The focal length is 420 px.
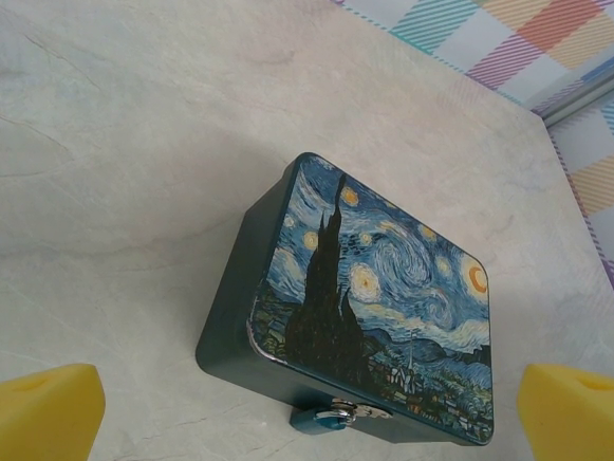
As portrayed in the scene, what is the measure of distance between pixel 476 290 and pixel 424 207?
15.5 centimetres

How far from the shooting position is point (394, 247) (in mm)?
261

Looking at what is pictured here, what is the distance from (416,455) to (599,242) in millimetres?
624

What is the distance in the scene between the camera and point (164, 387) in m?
0.225

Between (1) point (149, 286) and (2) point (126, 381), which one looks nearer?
(2) point (126, 381)

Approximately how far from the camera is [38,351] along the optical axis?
7.83 inches

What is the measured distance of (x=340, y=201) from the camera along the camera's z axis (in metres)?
0.250

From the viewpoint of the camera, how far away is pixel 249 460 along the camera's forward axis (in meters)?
0.235

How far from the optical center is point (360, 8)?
535 mm

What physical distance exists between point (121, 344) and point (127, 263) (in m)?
0.046

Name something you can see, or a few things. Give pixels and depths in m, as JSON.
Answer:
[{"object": "small blue padlock", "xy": [328, 419], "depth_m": 0.240}, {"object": "starry-night tin", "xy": [375, 301], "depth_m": 0.235}]

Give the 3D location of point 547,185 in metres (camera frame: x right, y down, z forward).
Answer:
(0.383, -0.071, 0.655)

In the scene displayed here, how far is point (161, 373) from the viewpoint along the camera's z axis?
22.7 centimetres

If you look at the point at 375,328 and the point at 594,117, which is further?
the point at 594,117

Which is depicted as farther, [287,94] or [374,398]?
[287,94]

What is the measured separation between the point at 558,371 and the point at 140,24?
13.64 inches

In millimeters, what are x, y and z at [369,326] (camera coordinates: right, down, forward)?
(34, 52, 225)

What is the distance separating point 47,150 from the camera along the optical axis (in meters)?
0.238
